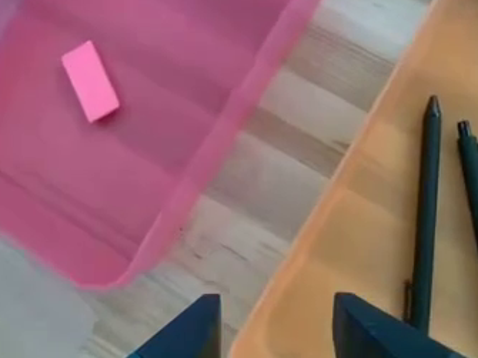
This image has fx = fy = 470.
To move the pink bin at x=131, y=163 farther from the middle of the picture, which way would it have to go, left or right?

left

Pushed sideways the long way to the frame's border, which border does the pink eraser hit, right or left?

right

